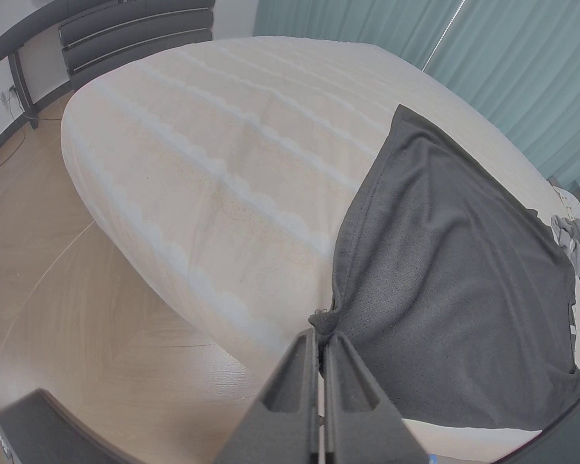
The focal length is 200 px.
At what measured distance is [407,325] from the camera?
0.125 metres

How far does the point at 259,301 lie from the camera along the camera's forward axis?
133mm

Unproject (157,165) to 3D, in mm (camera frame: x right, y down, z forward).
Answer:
(-123, -59, 167)

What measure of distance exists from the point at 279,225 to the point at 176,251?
0.080 meters

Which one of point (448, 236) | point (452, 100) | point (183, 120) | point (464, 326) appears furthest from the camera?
point (452, 100)

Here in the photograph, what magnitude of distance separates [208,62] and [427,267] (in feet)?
1.487

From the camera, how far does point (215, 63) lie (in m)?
0.290

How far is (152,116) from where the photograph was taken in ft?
0.639

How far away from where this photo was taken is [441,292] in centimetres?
14.0

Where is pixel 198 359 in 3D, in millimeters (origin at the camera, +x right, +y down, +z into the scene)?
(-237, 315, 444)

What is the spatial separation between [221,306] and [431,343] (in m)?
0.156

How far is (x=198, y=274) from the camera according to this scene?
0.137 meters

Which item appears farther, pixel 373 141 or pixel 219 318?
pixel 373 141

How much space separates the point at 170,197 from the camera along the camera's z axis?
0.511 ft

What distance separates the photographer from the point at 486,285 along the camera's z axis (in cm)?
14.8

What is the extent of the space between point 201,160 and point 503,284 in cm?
34.7

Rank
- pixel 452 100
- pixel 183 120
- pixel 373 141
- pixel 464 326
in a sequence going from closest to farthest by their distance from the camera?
pixel 464 326
pixel 183 120
pixel 373 141
pixel 452 100

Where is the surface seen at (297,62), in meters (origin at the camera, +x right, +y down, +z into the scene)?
(0.003, -0.363, 0.358)

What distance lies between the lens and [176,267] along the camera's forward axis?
0.458 ft

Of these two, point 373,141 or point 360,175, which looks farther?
point 373,141

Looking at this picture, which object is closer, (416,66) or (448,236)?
(448,236)

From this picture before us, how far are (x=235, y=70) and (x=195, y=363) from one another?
628 millimetres

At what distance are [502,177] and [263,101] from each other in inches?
22.58
